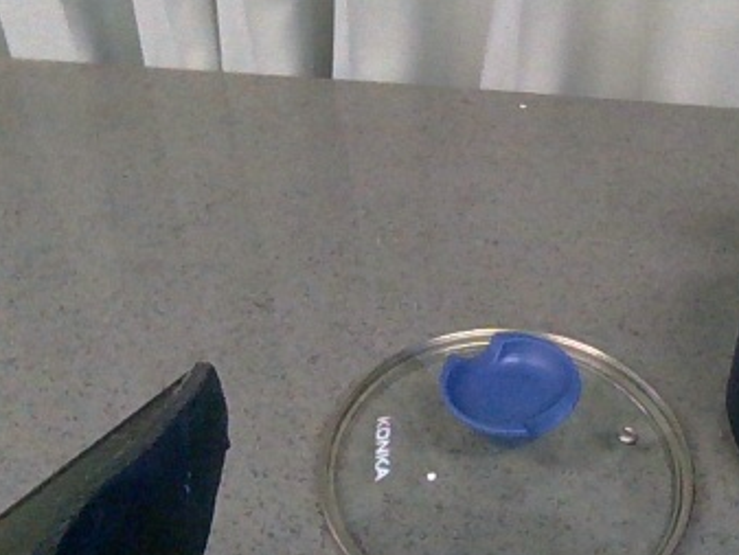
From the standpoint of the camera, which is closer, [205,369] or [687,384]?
[205,369]

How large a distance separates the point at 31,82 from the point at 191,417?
77.9cm

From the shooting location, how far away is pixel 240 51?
767mm

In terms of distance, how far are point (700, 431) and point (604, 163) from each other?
270mm

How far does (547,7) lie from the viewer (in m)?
0.679

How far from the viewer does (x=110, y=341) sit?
19.65 inches

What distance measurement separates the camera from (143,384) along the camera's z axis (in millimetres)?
469

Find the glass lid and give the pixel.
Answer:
(507, 477)

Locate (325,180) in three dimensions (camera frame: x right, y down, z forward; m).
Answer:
(-0.030, -0.069, 0.631)

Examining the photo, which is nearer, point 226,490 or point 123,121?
point 226,490

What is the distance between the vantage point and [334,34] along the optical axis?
0.763m

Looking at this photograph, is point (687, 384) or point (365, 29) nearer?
point (687, 384)

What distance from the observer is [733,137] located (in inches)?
25.66

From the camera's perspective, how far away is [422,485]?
15.69 inches

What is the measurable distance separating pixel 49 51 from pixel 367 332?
49.8cm

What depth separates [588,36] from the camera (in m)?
0.705

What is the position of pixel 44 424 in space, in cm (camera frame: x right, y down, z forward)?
(-15.5, 7.0, 45.1)

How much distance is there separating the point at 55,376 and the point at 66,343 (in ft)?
0.086
